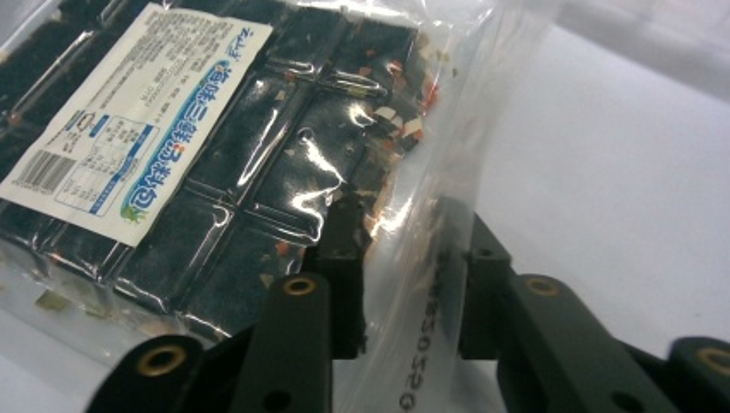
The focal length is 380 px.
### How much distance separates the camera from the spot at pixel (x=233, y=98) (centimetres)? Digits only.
13.1

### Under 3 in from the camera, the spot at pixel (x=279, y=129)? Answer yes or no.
No.

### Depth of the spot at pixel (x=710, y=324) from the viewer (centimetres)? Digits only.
9.9

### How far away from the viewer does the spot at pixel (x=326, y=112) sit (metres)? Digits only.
0.124

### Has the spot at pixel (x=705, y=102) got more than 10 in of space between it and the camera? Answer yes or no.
No.

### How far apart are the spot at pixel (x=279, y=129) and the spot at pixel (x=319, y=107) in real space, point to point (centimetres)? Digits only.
1.5

